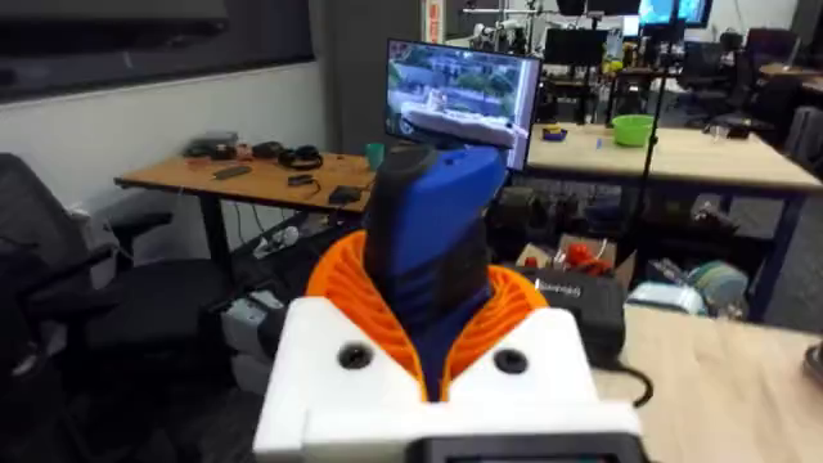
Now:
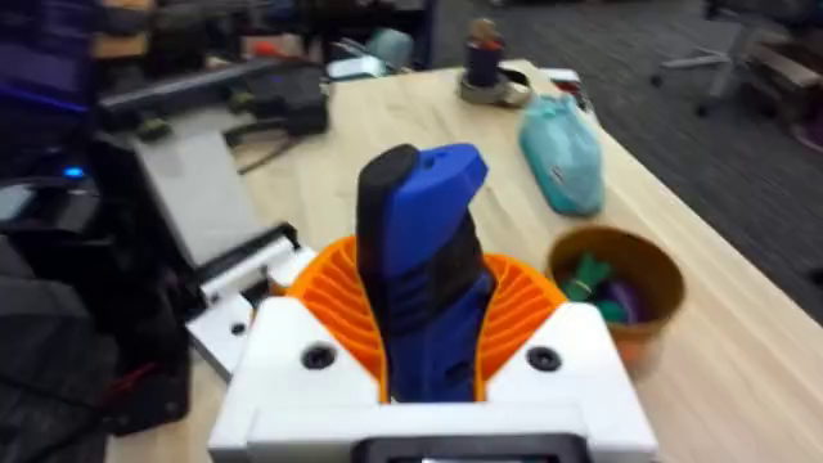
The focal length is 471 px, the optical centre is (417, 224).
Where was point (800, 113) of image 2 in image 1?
out of view
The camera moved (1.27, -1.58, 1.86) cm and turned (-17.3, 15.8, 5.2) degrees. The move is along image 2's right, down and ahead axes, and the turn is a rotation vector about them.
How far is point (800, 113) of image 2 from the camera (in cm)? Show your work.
In image 1: out of view, so can't triangulate
Depth ≈ 245.1 cm
